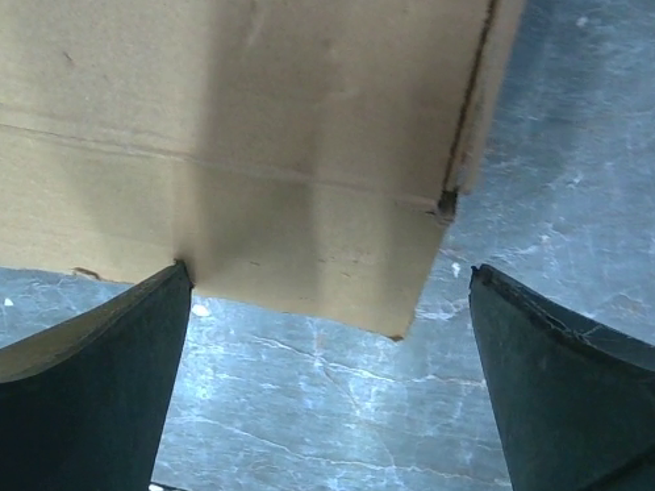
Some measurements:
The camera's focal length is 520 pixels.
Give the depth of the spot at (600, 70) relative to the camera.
around 14.6 cm

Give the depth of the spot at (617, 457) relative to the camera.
around 7.5 cm

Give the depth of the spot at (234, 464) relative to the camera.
around 29.0 cm

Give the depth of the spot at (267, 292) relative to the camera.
around 14.4 cm

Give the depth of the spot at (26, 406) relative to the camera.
around 7.2 cm

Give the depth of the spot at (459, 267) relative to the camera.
around 19.3 cm

